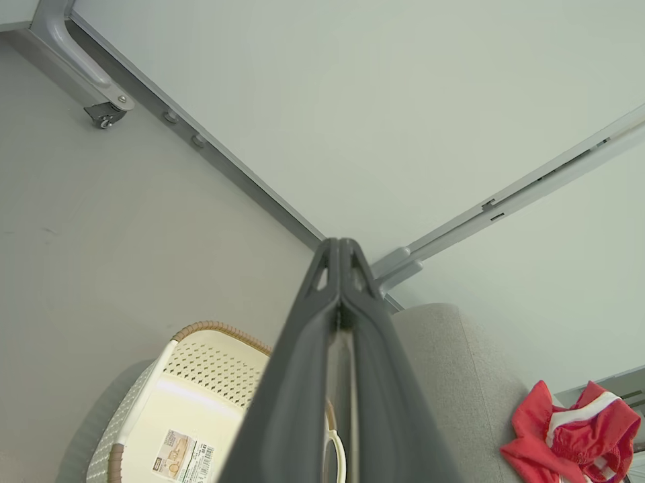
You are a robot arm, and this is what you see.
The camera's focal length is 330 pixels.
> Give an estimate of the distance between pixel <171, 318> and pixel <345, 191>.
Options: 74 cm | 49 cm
49 cm
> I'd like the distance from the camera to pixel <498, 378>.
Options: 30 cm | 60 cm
60 cm
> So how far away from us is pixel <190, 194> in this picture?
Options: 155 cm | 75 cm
75 cm
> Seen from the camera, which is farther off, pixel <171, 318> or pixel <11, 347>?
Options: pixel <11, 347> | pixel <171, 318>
pixel <171, 318>
